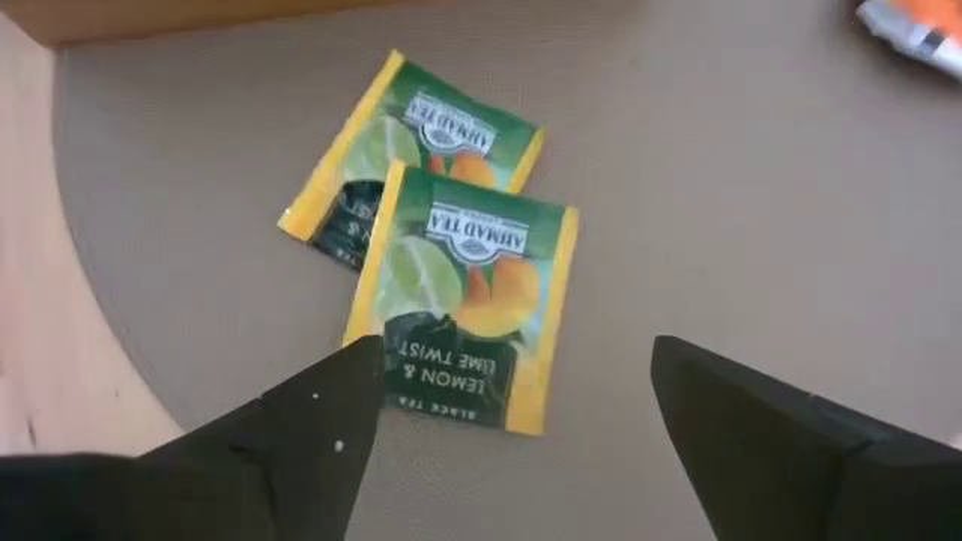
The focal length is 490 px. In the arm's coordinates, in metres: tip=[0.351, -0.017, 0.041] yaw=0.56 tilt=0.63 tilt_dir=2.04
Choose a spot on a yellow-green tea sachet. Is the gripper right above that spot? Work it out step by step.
Yellow-green tea sachet: at (459, 298)
Going straight down, the gripper lands at: (499, 371)
Offset right in the image ≈ -0.014 m
Offset up in the image ≈ 0.023 m
Image right, in the arm's axes = (cos(yaw), sin(yaw)) = (cos(0.56), sin(0.56)) = (0.847, 0.531)
Image up, in the arm's axes = (-sin(yaw), cos(yaw)) = (-0.531, 0.847)
Move = offset right * image right + offset up * image up = -0.014 * (0.847, 0.531) + 0.023 * (-0.531, 0.847) = (-0.024, 0.012) m
New position = tip + move = (0.351, -0.017) + (-0.024, 0.012) = (0.327, -0.005) m
Distance to move = sqrt((-0.024)^2 + 0.012^2) = 0.027 m
Lined up (within 0.02 m)? 0.027 >= 0.02, so no
